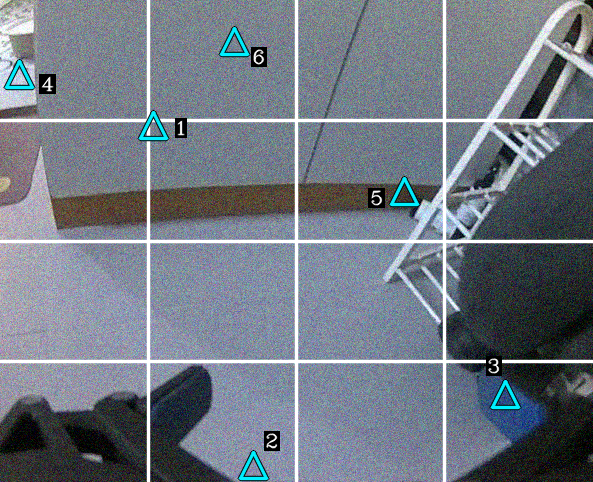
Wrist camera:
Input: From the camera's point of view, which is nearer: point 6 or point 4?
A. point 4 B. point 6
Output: B
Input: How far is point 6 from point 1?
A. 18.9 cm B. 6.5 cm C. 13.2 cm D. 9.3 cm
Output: A
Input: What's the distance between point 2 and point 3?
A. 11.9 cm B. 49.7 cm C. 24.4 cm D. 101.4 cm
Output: B
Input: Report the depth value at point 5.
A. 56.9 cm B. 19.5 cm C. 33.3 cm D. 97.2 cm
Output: D
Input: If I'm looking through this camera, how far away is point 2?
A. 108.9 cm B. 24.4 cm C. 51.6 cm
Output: C
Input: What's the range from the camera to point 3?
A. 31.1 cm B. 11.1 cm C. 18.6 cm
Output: B
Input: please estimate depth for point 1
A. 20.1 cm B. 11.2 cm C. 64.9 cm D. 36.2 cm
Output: C
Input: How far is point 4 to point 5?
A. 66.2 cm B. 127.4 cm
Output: B
